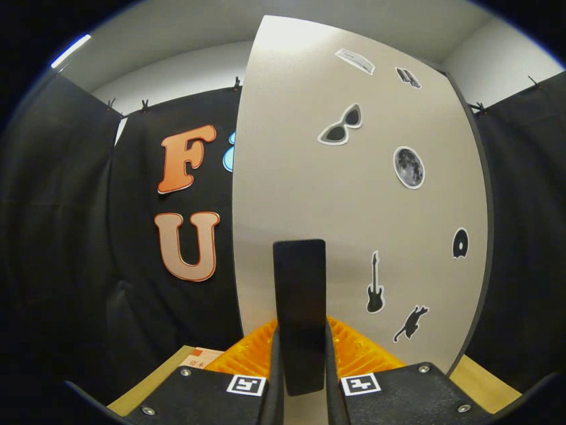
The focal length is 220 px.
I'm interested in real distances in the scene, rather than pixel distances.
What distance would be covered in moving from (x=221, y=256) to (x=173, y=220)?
0.252m

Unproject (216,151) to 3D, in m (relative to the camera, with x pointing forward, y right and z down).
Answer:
(0.773, -0.249, -0.261)

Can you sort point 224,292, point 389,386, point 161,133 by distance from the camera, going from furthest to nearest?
point 161,133 → point 224,292 → point 389,386

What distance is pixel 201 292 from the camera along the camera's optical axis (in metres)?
0.731

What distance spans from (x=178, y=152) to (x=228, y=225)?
421 mm

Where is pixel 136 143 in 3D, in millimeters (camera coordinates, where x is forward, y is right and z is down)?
(836, -700, -381)

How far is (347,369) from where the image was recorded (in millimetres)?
74

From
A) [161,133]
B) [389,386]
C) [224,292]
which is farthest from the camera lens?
[161,133]

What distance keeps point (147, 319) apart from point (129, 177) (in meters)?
0.715

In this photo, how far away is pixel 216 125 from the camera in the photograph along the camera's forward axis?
0.796 metres

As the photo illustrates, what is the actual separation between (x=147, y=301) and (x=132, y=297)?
0.080 meters

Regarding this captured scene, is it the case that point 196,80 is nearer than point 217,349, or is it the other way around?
point 217,349

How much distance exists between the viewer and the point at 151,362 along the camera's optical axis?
0.650m

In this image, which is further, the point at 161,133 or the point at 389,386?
the point at 161,133

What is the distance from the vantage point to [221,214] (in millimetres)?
732

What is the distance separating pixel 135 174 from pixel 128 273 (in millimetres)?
486

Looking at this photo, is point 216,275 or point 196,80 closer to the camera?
point 216,275

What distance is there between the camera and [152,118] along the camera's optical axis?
0.855 meters

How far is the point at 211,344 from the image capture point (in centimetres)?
71.8

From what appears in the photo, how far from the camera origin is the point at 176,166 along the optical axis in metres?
0.794

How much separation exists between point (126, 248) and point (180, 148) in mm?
532

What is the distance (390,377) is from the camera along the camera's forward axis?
5.5 centimetres

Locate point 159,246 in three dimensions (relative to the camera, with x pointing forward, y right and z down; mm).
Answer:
(774, -495, 144)
